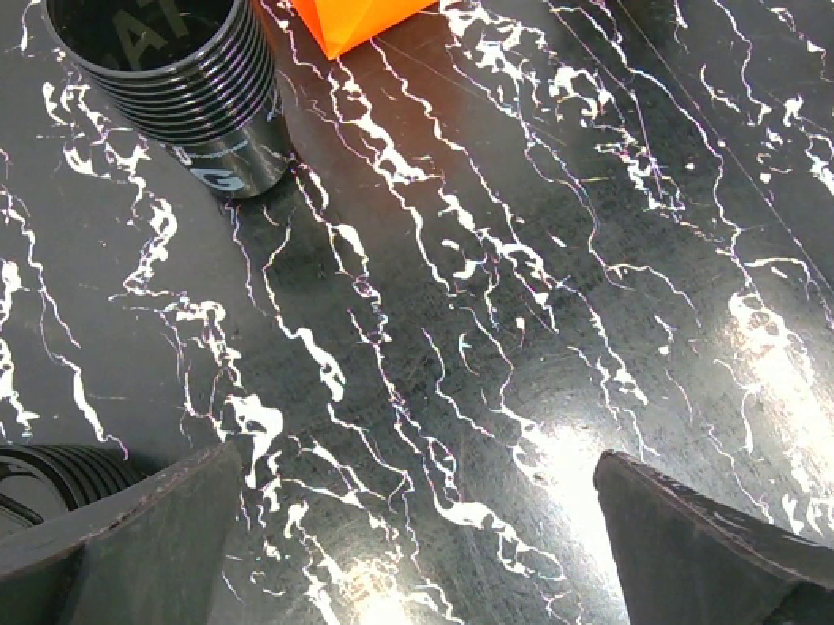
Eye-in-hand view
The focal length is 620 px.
my fingertips and the bag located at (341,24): how far apart (inches)? Round it. Number only.

14

Relative to my fingertips, how far to the side is the small black ribbed cup located at (185,67) (inches)? Round it. Number only. Count right as positive.

-4

Find the distance between the small black ribbed cup located at (185,67) and the camera. Measure in inches. Round it. Number only.

11

